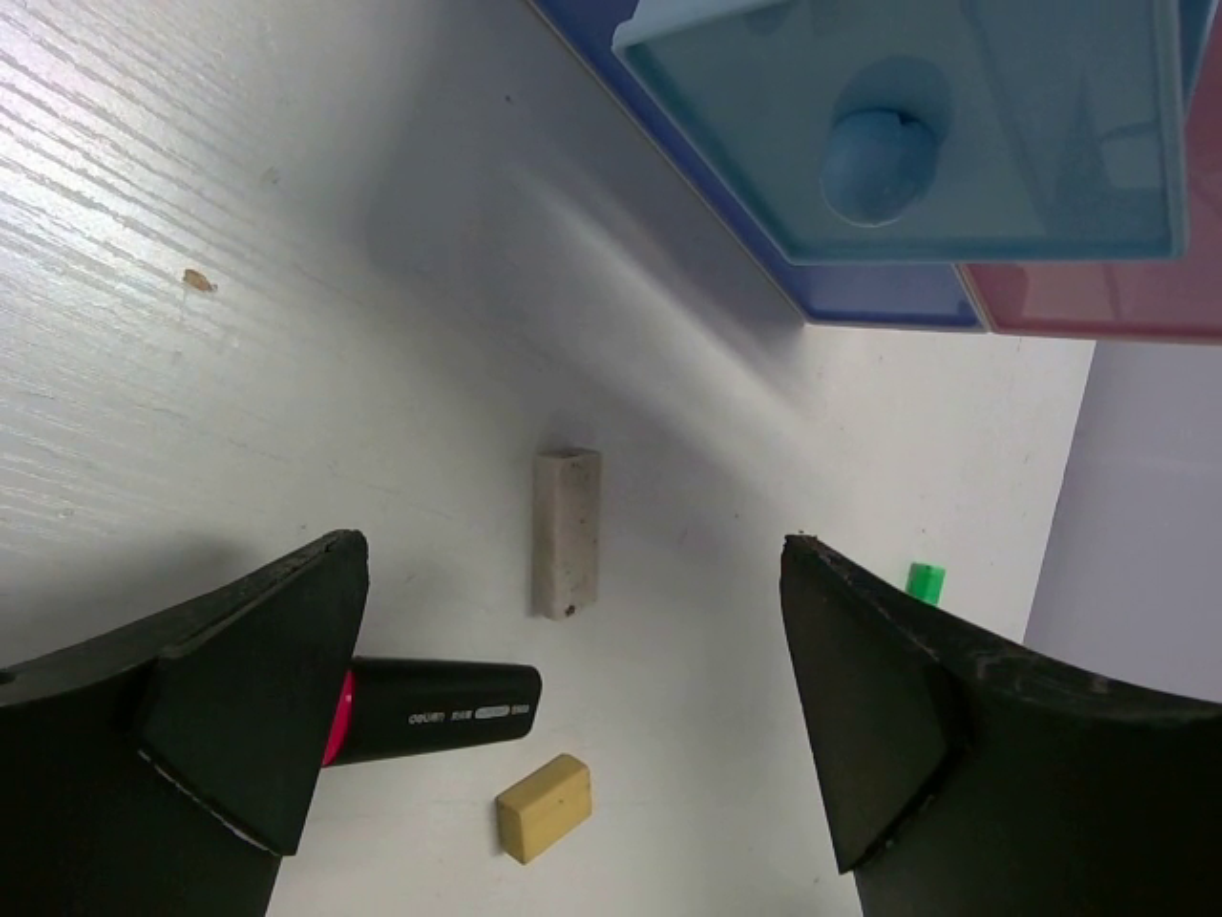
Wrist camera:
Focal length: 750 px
what length is the tan eraser
Give it in inches. End to end, the tan eraser spans about 1.5 in.
